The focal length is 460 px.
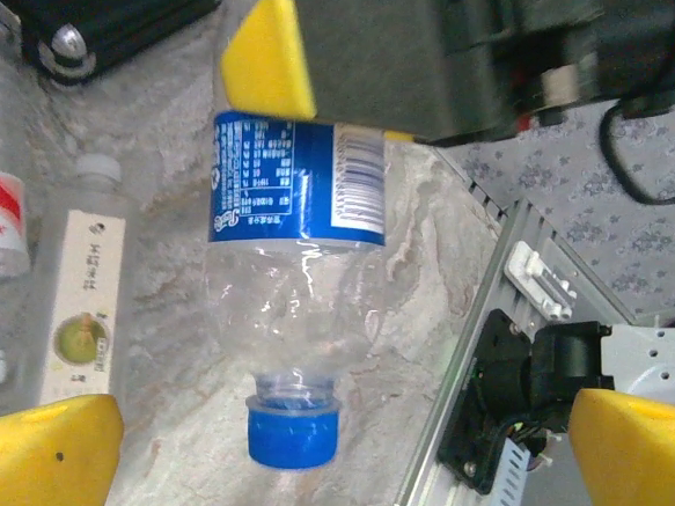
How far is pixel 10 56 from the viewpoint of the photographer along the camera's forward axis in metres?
0.315

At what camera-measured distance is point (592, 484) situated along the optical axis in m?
0.087

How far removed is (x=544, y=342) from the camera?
41.2 cm

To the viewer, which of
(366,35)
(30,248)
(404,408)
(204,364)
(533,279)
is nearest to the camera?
(366,35)

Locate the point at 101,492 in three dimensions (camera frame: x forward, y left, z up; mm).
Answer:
(88, 46, -47)

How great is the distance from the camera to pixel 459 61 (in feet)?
0.363

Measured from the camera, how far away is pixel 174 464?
31.8cm

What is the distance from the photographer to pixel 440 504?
420 millimetres

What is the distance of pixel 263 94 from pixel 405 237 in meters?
0.406

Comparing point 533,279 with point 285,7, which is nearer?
point 285,7

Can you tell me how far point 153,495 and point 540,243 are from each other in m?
0.577

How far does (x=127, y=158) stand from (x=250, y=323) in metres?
0.288

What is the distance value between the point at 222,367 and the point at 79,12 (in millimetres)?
284

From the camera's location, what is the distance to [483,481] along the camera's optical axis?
44.6cm

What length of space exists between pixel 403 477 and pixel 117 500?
239mm

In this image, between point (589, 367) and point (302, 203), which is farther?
point (589, 367)

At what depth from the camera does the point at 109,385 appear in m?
0.263

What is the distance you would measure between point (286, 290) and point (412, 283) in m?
0.370

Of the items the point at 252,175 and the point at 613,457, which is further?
the point at 252,175

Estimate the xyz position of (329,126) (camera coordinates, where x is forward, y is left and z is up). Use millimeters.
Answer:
(135, 2, 38)

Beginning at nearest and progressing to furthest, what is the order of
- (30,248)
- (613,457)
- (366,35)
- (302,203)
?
1. (613,457)
2. (366,35)
3. (302,203)
4. (30,248)

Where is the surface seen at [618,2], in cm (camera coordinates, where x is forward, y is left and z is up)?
(12.4, -7.8, 6.9)

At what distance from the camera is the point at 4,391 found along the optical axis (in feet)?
0.922
